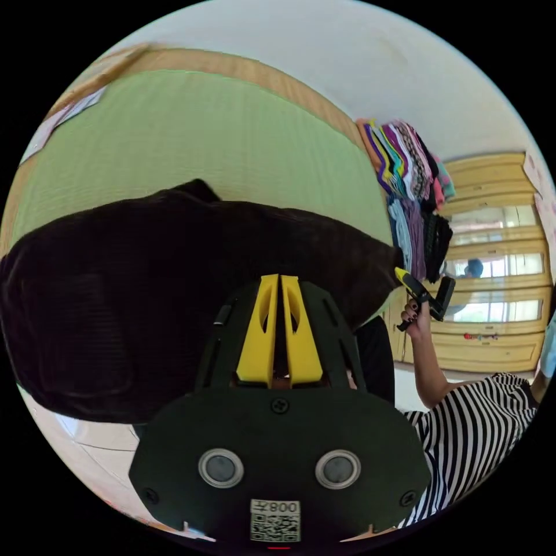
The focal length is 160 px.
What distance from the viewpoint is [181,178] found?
0.661 ft

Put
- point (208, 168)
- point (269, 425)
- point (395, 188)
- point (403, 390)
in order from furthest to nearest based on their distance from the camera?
1. point (403, 390)
2. point (395, 188)
3. point (208, 168)
4. point (269, 425)

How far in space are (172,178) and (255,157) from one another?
172mm

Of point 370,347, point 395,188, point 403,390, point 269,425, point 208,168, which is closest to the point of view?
point 269,425

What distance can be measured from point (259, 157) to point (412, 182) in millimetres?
839

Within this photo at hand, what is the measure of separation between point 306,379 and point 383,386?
55.5 cm

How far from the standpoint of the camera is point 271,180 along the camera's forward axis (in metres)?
0.300

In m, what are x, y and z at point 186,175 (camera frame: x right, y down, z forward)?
(-0.151, -0.175, 0.205)

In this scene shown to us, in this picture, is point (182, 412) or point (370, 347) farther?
point (370, 347)

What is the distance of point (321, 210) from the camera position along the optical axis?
0.383m

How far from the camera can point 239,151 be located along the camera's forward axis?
0.256 m

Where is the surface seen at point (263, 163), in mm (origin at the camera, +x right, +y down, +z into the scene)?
(-33, -253, 288)

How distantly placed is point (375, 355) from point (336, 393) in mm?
548

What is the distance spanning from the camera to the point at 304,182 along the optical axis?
35.3cm

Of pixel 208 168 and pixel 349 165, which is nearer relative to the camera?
pixel 208 168

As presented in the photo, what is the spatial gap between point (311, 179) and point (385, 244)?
0.369m

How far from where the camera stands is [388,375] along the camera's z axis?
0.423 m

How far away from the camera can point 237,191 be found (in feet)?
0.847

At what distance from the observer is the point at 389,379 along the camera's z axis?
0.416 metres

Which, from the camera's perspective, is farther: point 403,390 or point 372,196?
point 403,390

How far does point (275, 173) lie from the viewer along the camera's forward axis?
0.305 metres

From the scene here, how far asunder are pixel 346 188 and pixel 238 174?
14.83 inches

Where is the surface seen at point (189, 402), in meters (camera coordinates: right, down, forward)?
(-0.033, 0.044, 0.045)
